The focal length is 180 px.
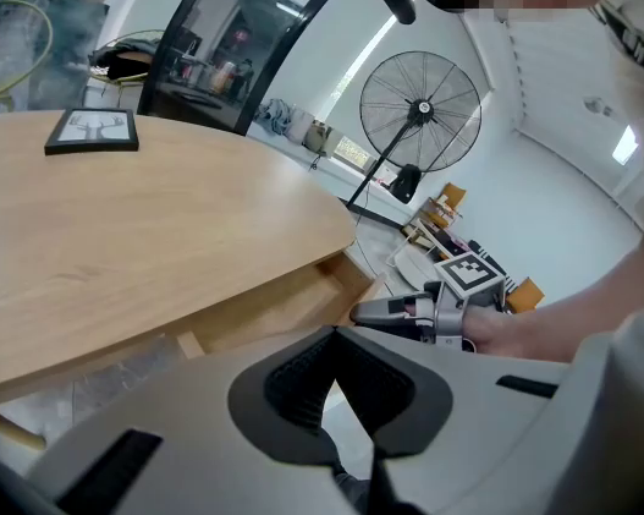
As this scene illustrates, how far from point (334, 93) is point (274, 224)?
160.5 centimetres

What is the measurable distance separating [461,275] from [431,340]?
8.2 centimetres

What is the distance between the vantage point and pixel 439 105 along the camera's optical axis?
2.551 feet

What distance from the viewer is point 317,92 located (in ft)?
3.799

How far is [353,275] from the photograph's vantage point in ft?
1.342

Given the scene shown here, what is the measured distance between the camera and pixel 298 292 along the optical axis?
36.0 cm

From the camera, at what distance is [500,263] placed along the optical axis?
83.94 inches

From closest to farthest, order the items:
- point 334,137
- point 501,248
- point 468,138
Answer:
point 468,138 → point 334,137 → point 501,248

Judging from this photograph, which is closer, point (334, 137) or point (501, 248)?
point (334, 137)

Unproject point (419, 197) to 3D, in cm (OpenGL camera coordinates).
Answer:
(135.7, 81.3, -226.6)

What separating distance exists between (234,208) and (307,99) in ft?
4.994

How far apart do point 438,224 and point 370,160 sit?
53.68 inches

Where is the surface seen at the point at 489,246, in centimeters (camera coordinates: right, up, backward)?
(261.8, 9.8, -226.0)

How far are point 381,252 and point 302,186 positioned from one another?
1.353m

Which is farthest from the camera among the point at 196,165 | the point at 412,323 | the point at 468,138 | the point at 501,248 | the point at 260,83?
the point at 501,248

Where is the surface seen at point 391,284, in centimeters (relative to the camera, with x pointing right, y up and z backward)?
(52.1, -21.2, -134.2)

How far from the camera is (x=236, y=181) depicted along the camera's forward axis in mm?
307

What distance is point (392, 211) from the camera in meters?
2.264

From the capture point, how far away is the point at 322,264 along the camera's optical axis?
44.3cm

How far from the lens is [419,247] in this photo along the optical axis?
255.6 cm

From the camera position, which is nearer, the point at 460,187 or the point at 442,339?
the point at 442,339

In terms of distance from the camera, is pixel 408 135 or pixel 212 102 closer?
pixel 212 102

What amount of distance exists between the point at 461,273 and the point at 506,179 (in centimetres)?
353.2
